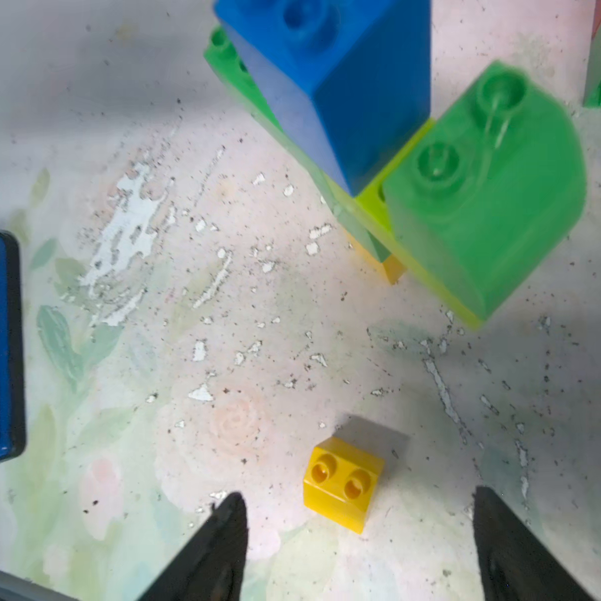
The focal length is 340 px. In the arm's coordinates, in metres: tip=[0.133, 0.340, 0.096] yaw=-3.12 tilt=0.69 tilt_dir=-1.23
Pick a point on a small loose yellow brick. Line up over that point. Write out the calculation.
Small loose yellow brick: pixel (344, 483)
Going straight down, the gripper lands at: (394, 448)
Offset right in the image ≈ -0.018 m
Offset up in the image ≈ -0.010 m
Image right, in the arm's axes = (cos(yaw), sin(yaw)) = (cos(-3.12), sin(-3.12)) = (-1.000, -0.022)
Image up, in the arm's axes = (-sin(yaw), cos(yaw)) = (0.022, -1.000)
Move = offset right × image right + offset up × image up = -0.018 × (-1.000, -0.022) + (-0.010) × (0.022, -1.000) = (0.018, 0.010) m
Target = tip + move = (0.133, 0.340) + (0.018, 0.010) = (0.151, 0.350) m
Distance to move = √(0.018² + 0.010²) = 0.021 m
Already lined up (within 0.02 m)? 0.021 ≥ 0.02, so no
